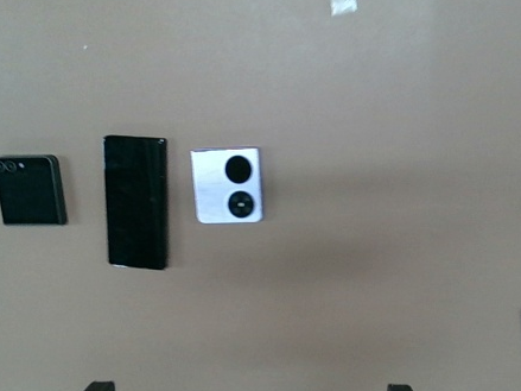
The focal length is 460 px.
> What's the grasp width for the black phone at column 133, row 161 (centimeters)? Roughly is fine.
~7 centimeters.
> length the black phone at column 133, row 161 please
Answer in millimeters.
~155 millimeters.
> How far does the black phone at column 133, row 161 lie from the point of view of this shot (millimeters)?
~520 millimeters.
